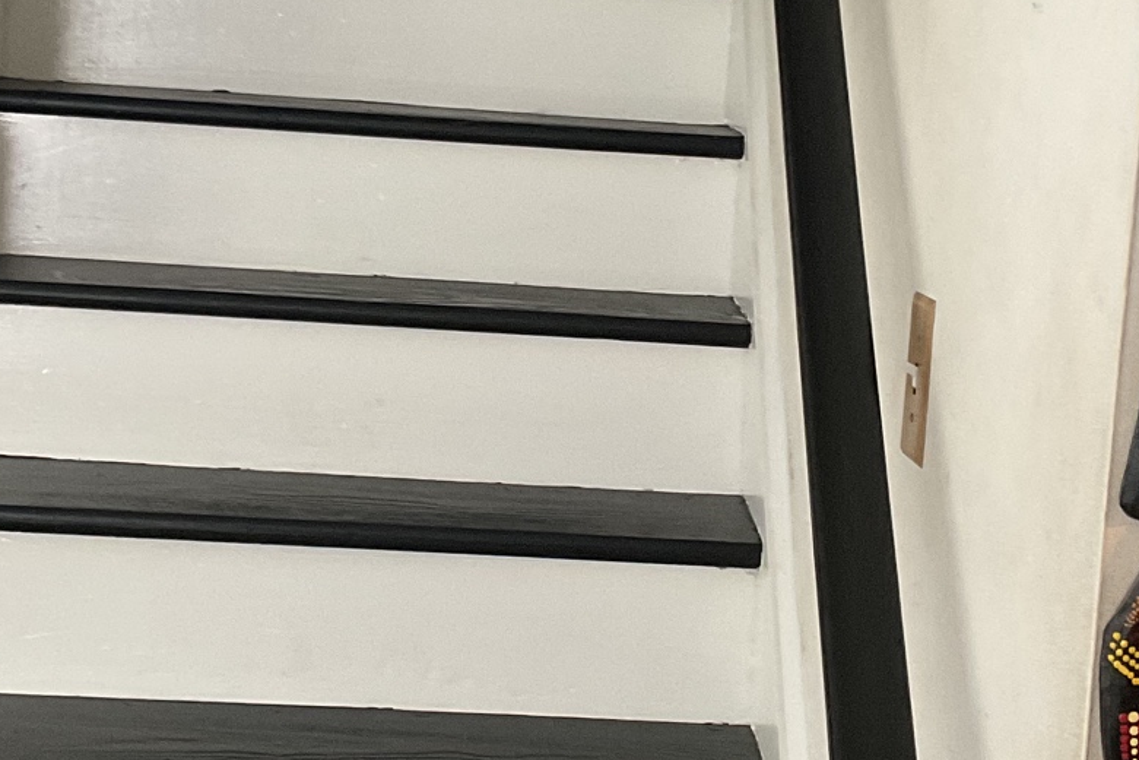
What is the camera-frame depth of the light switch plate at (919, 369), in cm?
168.2
